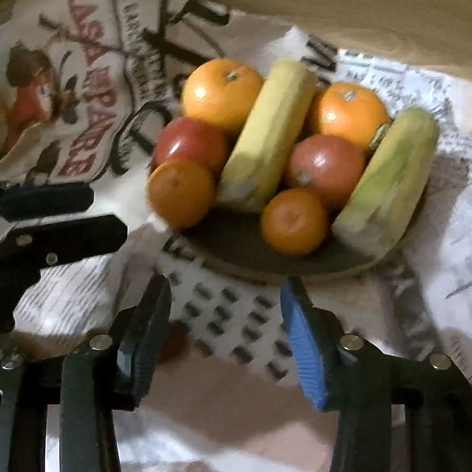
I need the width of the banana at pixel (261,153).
0.031 metres

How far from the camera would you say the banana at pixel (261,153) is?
0.167 metres

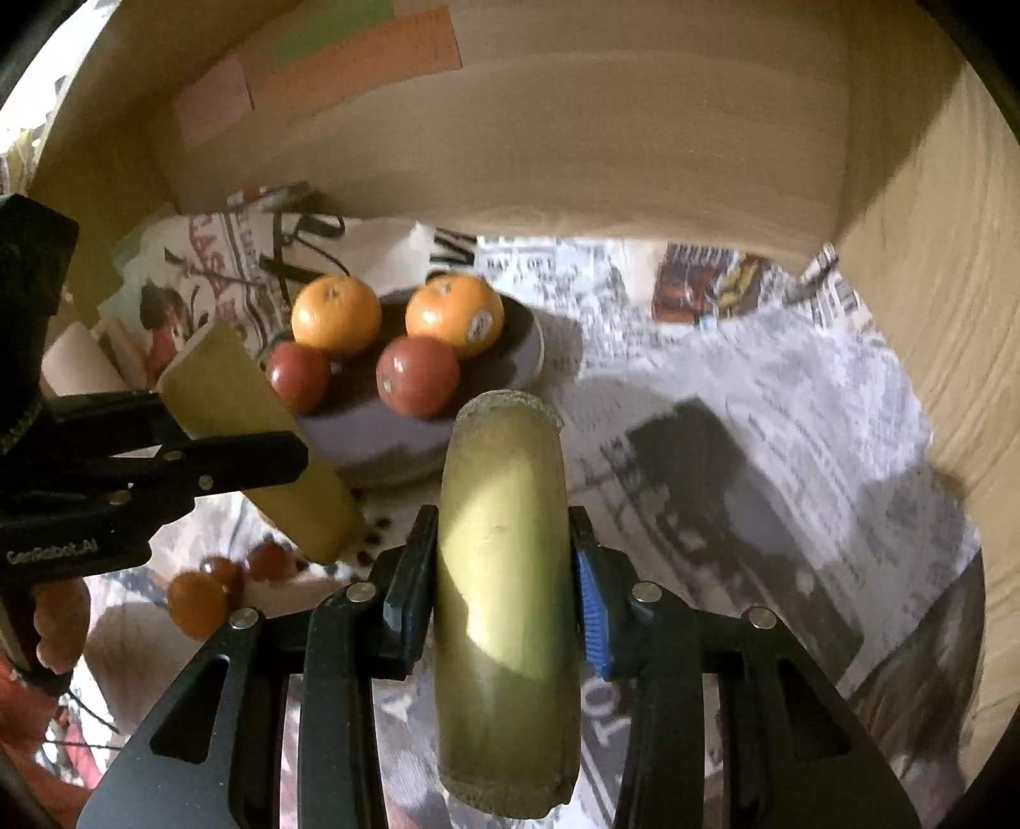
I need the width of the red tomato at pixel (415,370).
0.046 metres

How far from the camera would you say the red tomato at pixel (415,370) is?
0.200 metres

